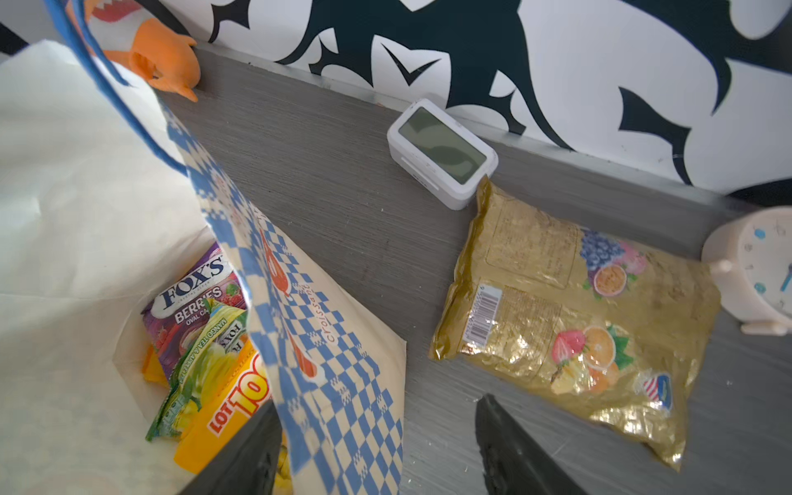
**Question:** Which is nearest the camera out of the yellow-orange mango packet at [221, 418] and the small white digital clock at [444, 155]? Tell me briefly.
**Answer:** The yellow-orange mango packet is the nearer one.

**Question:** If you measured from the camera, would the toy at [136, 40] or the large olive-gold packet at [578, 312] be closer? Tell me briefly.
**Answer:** the large olive-gold packet

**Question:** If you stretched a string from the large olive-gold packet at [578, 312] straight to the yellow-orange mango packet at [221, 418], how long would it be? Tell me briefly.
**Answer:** They're about 12.8 inches apart.

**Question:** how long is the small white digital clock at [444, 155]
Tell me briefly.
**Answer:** Around 5.2 inches long.

